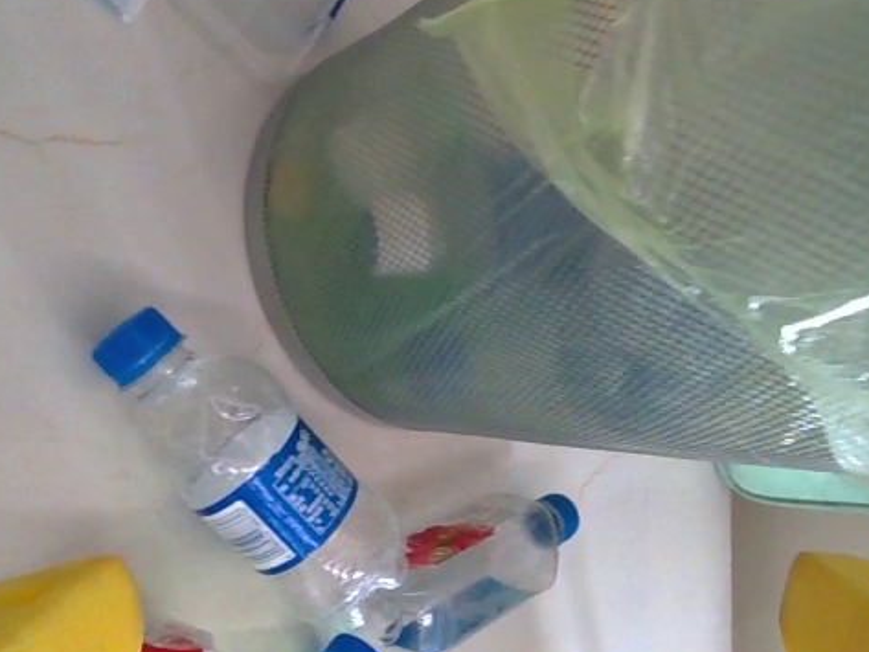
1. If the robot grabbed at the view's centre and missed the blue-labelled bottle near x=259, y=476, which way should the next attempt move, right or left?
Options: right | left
left
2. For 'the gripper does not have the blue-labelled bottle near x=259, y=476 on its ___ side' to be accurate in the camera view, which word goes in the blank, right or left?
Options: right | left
right
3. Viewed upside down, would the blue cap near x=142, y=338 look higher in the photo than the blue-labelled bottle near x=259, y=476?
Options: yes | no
no
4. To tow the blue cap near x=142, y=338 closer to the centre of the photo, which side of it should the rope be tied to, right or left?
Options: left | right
right
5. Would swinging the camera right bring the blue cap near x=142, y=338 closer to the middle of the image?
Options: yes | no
no
